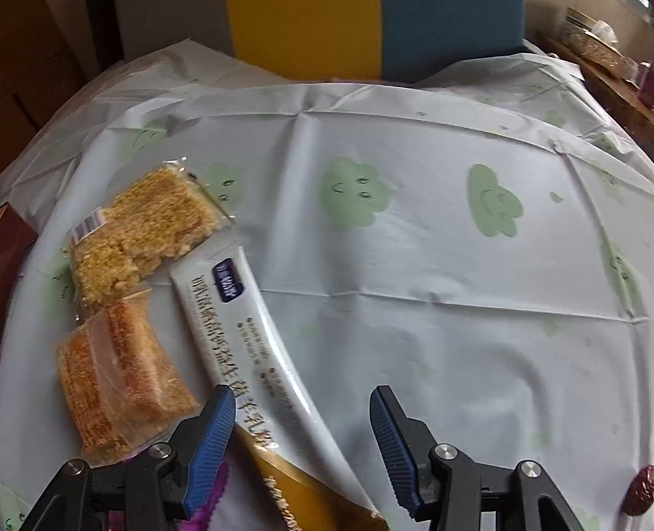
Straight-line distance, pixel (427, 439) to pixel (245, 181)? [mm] Straight line: 186 mm.
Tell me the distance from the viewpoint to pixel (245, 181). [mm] 201 mm or so.
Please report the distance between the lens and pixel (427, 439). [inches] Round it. Looks like 3 in.
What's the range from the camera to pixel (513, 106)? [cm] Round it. Around 46 cm.
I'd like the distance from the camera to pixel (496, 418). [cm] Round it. It's about 12 cm away.
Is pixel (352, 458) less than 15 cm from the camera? yes
